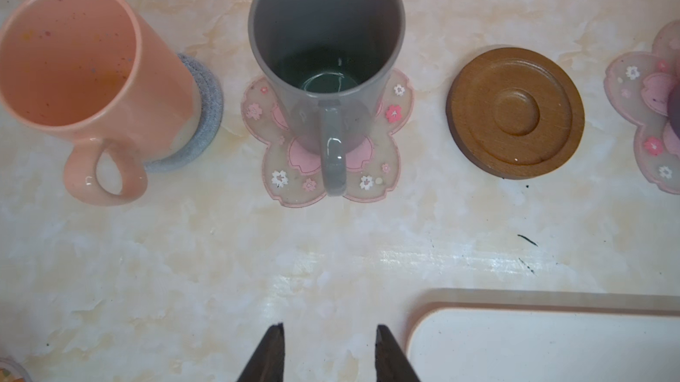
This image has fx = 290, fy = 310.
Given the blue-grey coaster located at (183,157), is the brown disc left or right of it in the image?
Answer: Right.
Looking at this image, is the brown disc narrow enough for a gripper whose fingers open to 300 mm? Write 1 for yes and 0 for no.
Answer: 1
